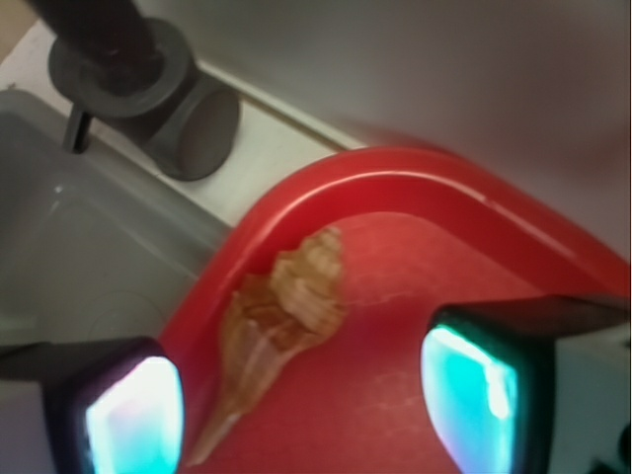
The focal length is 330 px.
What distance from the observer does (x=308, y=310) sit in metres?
0.08

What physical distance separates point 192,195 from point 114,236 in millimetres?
34

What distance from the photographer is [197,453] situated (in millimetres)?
98

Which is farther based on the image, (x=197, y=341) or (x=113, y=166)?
(x=113, y=166)

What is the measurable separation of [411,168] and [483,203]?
0.03 meters

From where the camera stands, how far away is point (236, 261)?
0.320 ft

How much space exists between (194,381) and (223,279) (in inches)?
1.31

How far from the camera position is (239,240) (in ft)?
0.33

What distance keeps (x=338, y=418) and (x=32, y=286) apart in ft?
0.42

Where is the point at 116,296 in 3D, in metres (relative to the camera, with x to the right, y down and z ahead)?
(-0.069, 0.021, 0.119)

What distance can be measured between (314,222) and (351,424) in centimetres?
6.5

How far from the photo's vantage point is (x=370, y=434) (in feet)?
0.33

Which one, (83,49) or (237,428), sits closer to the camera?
(83,49)

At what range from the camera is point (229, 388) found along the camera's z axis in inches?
3.49

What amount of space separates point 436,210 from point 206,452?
0.11m

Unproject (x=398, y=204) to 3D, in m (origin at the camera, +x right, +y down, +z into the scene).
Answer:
(0.034, -0.013, 0.111)

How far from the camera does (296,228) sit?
0.10 metres

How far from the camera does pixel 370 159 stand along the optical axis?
0.343 ft

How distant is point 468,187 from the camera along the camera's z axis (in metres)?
0.10

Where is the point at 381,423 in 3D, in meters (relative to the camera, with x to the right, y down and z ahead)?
(0.026, 0.057, 0.100)

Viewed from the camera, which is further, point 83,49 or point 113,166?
point 113,166
